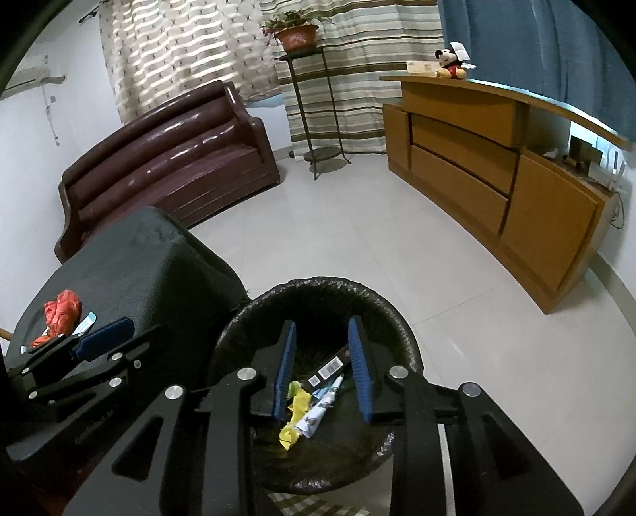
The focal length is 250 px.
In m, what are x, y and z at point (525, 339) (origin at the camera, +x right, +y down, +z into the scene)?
(0.677, 0.240, 0.572)

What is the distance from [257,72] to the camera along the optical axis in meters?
1.52

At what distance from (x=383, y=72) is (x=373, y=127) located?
47.4 cm

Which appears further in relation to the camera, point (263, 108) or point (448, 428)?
point (263, 108)

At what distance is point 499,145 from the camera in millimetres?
577

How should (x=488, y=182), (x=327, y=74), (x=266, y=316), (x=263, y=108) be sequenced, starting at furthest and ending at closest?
(x=263, y=108) > (x=327, y=74) > (x=488, y=182) > (x=266, y=316)

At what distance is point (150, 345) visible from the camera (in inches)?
4.41

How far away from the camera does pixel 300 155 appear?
1985 millimetres

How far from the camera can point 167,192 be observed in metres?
1.34

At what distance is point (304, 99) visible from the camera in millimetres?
1561

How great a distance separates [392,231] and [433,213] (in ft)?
0.84

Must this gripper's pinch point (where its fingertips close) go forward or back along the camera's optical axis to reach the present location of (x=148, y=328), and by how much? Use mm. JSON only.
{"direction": "forward", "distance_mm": 39}

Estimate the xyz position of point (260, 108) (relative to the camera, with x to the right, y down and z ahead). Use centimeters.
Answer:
(-53.9, -139.8, 177.1)

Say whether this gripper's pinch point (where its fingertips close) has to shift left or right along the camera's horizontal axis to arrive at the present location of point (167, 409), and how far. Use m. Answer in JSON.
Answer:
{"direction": "left", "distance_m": 0.048}

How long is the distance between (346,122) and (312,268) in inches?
50.72

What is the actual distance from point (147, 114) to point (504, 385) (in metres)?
2.71

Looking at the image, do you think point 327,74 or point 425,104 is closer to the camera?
point 425,104

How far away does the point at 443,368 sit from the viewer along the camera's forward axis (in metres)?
0.61

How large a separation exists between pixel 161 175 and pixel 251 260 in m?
1.23

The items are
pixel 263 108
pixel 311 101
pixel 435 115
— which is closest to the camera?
pixel 435 115

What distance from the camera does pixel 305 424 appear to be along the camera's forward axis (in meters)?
0.25

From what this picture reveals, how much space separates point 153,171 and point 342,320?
6.560 ft

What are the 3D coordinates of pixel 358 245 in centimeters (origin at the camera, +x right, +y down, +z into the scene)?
(16.5, -9.9, 108.3)

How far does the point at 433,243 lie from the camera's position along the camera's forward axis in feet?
3.23

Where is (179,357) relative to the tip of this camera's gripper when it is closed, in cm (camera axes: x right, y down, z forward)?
(-13.9, 5.1, 6.8)

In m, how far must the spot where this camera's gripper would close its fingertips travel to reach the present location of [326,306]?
0.17

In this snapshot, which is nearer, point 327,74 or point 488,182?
point 488,182
